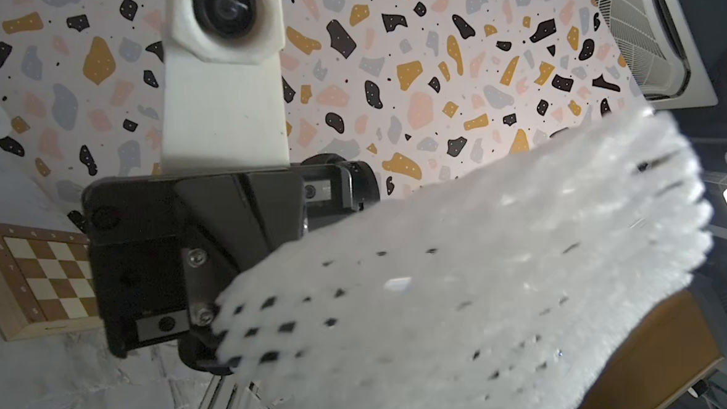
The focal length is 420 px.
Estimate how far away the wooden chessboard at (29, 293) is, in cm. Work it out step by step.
Real span ≈ 12.6 cm
Opposite edges: (17, 225), (37, 335)
Apparent span = √((37 - 17)² + (335 - 225)²) = 112 px
Depth = focal length × real span / apparent span = 420 × 12.6 / 112 = 47.2 cm
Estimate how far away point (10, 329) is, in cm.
41.0
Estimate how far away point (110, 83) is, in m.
0.623
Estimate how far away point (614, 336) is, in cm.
10.3
